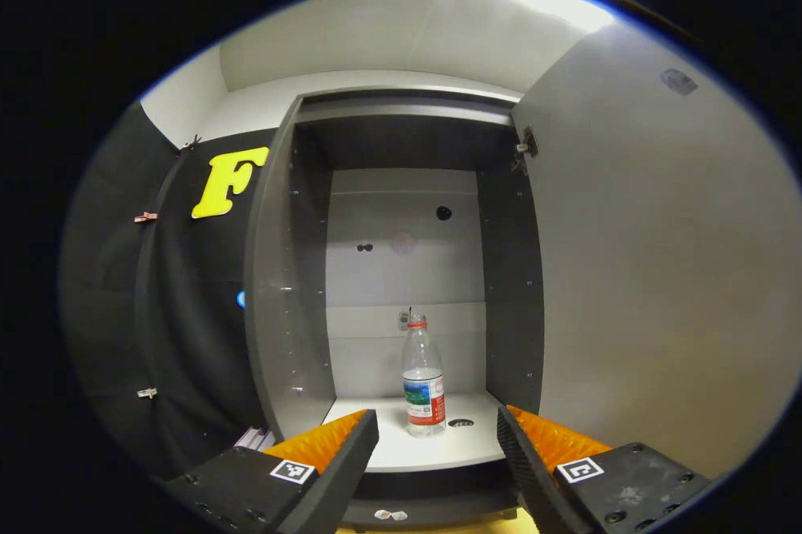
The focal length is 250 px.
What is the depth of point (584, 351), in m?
0.234
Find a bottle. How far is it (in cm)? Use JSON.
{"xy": [422, 360], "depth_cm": 36.7}
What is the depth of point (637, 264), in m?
0.165
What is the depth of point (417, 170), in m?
0.586
